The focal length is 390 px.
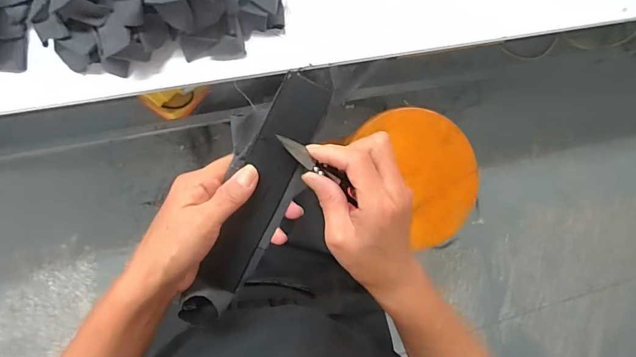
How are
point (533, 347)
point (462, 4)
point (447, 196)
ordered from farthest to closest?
point (533, 347) → point (447, 196) → point (462, 4)

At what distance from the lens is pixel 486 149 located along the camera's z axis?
1527 mm

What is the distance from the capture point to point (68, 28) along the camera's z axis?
48.6cm

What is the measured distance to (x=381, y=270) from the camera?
281 millimetres

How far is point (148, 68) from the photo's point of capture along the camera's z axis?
1.808 ft

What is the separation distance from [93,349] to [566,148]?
1887mm

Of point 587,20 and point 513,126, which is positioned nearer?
point 587,20

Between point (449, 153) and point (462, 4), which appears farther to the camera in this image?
point (449, 153)

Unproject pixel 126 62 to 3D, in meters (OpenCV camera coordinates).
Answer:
(-0.264, -0.160, 0.539)

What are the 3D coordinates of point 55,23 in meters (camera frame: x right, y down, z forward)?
(-0.323, -0.191, 0.482)

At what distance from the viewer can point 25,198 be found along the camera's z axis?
1.327 metres

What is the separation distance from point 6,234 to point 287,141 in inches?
57.84

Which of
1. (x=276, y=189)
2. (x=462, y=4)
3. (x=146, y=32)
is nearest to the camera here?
(x=276, y=189)

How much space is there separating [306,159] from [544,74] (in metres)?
1.543

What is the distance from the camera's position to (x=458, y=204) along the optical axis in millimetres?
787

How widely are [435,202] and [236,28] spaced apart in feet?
1.646

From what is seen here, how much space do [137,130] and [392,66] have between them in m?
0.921

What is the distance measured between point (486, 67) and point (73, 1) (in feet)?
4.559

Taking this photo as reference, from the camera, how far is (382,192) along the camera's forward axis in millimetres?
261

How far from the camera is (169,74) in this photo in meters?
0.557

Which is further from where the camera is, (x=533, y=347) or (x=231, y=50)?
(x=533, y=347)

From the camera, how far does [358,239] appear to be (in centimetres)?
27.2

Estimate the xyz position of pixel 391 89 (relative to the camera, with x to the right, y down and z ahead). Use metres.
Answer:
(0.269, -0.324, 1.432)
